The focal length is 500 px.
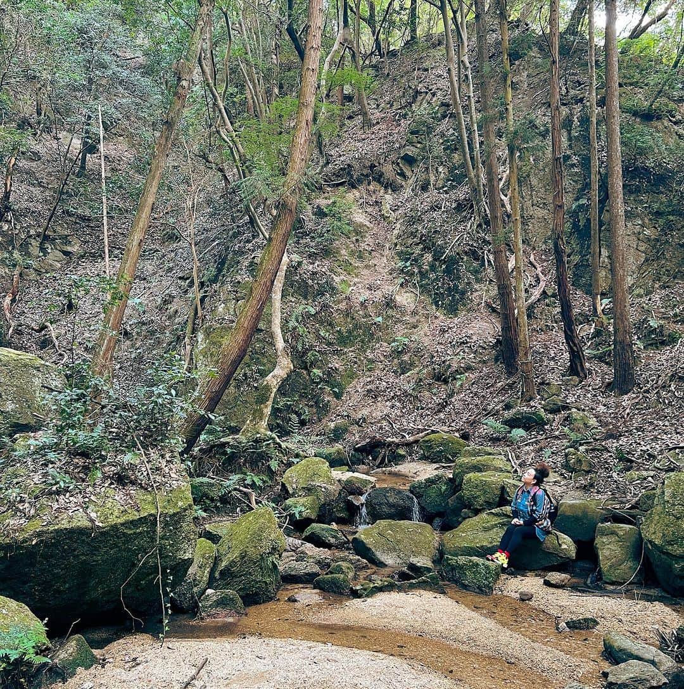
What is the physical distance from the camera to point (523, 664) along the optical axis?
4.43 meters

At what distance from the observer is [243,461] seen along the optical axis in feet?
33.0

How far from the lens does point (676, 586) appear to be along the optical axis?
18.3 feet

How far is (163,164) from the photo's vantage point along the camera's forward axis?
28.7ft

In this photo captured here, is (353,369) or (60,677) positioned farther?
(353,369)

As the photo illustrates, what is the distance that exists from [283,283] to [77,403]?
10860 millimetres

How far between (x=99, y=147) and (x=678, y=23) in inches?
917

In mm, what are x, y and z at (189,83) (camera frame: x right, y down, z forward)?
(-2663, -4549, 8672)

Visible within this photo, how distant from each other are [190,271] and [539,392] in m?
12.2

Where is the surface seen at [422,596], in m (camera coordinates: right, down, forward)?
(0.97, 3.05, 6.02)

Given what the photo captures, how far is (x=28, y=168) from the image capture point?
21.2 meters

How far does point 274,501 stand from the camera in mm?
9203

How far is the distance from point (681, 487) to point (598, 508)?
61.1 inches

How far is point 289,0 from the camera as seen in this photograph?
18266 millimetres

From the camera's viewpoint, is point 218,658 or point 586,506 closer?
point 218,658

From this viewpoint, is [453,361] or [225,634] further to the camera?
[453,361]

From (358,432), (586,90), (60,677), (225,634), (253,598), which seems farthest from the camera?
(586,90)

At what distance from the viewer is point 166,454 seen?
5355 millimetres

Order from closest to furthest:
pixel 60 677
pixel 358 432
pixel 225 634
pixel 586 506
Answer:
1. pixel 60 677
2. pixel 225 634
3. pixel 586 506
4. pixel 358 432

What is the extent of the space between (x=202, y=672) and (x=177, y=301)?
47.9 feet

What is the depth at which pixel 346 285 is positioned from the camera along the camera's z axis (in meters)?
17.4

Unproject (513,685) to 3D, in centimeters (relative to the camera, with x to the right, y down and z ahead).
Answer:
(141, 280, 409)

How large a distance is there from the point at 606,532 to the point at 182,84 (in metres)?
9.55
